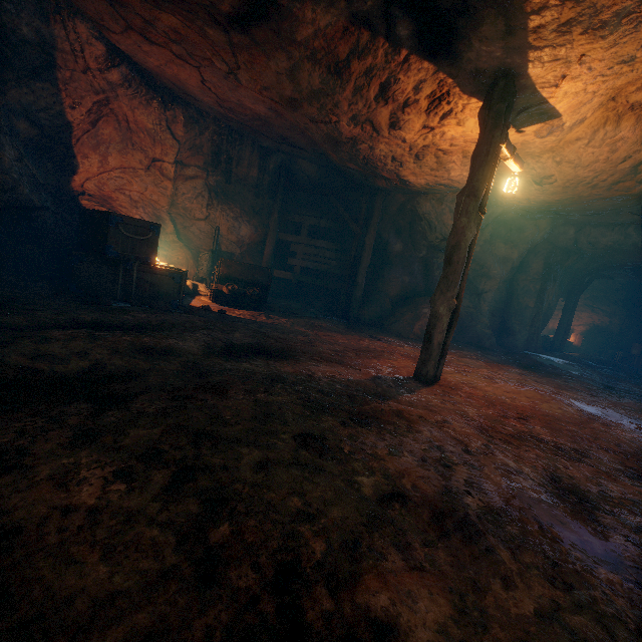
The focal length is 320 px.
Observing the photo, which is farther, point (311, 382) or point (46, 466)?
point (311, 382)

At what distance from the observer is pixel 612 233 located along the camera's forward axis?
37.7 ft

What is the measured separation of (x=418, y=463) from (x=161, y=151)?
10.7m

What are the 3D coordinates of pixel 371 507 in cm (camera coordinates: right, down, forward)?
(31, 113, 195)

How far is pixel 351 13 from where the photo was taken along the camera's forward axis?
13.9 ft

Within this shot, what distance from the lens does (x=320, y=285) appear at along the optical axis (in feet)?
37.5

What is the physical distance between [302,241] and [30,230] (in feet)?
24.0

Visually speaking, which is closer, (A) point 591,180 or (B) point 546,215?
(A) point 591,180

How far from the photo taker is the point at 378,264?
1272 cm

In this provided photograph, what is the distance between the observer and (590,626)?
1.53 meters

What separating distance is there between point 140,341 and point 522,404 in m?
5.70

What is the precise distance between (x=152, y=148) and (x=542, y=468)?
446 inches

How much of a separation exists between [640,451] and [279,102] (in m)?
7.87

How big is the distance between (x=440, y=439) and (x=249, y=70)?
6.42m

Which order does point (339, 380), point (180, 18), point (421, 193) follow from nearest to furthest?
point (339, 380) → point (180, 18) → point (421, 193)

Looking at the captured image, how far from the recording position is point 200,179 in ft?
35.8

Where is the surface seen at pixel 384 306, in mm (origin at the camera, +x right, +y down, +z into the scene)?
(2262, -516, 11398)

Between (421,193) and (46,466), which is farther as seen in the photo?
(421,193)

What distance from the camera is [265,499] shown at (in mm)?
1823

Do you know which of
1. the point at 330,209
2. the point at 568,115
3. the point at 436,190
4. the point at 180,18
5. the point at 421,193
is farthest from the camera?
the point at 330,209

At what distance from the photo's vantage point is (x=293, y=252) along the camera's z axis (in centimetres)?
1326

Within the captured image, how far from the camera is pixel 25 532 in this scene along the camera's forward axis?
4.50 feet

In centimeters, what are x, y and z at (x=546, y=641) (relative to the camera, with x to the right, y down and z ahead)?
(99, 141, 142)
